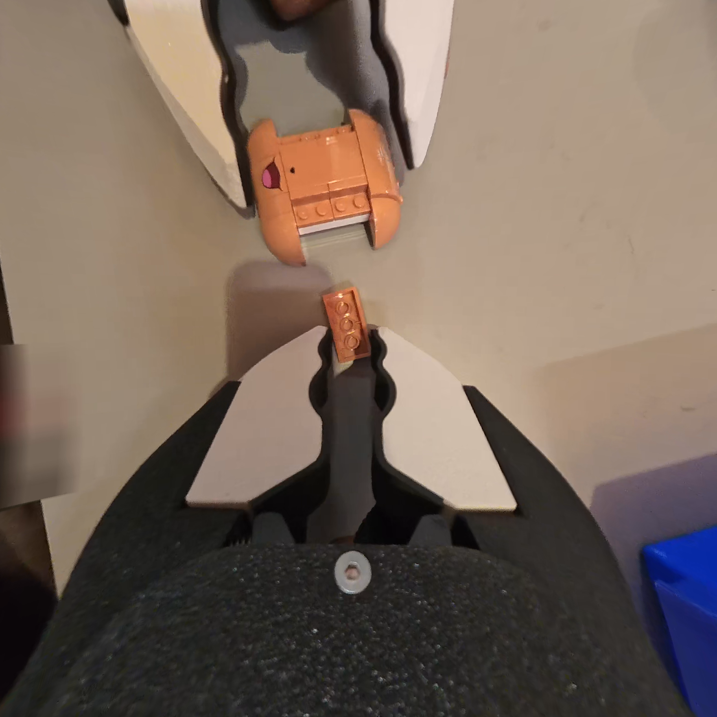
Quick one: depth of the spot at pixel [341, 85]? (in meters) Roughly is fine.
0.15m
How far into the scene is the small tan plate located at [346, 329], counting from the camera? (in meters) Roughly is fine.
0.14m
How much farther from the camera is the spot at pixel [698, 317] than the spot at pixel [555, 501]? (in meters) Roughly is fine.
0.09m
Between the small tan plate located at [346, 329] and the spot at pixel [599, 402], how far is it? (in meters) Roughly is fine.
0.13m
